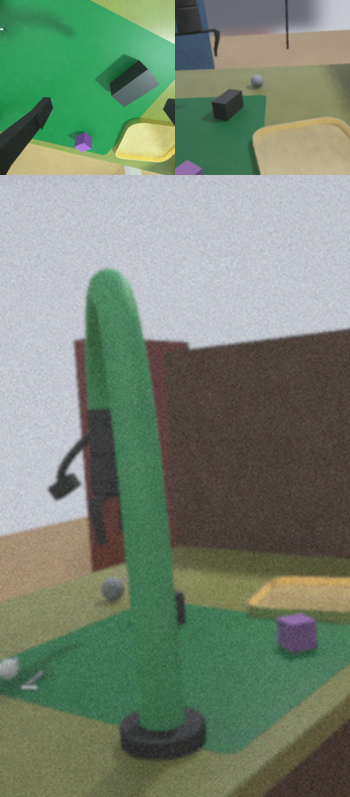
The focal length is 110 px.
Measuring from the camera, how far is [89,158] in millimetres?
1860

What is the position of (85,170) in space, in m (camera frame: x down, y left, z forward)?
(1.668, 0.027, 2.140)

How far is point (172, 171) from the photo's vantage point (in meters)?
0.466

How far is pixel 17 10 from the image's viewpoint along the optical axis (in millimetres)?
193

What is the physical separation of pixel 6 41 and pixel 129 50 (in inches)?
9.56

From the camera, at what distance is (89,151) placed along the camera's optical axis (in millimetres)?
422

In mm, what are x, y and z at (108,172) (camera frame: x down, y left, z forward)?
(1707, -431, 2109)

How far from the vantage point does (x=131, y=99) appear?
0.208 meters

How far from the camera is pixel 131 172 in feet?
5.326

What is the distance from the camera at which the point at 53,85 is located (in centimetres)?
27.0

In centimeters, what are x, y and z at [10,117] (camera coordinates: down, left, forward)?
(9.3, 23.2, 34.9)

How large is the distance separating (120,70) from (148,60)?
6.0cm

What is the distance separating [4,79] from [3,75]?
1.2 centimetres

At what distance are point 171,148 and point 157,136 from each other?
101 millimetres

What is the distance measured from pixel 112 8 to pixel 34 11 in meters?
0.132

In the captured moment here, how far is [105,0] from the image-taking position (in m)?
0.169

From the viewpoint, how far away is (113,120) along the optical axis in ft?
1.033
